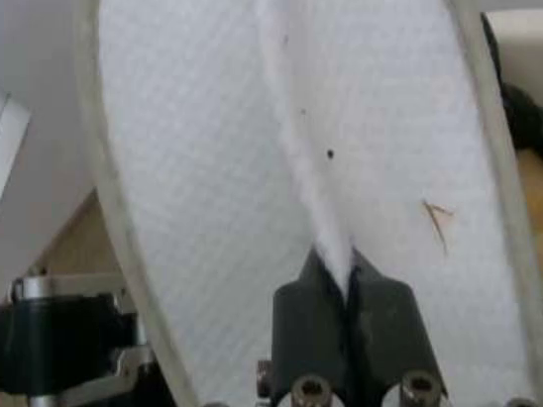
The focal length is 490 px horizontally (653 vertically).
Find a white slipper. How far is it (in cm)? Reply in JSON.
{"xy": [287, 86], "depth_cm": 13.2}
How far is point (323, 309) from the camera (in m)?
0.113
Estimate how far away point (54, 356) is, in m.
0.174
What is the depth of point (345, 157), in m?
0.140
